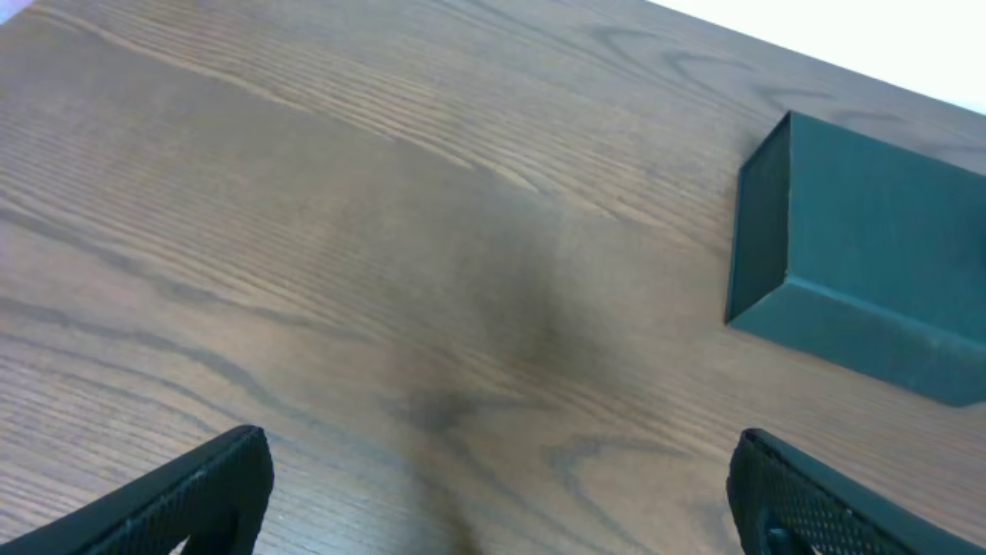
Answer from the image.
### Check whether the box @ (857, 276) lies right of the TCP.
yes

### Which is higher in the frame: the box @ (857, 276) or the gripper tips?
In the frame, the box @ (857, 276) appears higher than the gripper tips.

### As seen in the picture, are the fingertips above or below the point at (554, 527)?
The fingertips appear above the point at (554, 527) in the picture.

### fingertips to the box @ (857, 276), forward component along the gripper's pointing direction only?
Around 24.0 centimetres to go.

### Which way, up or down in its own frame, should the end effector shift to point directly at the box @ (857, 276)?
Shift down.

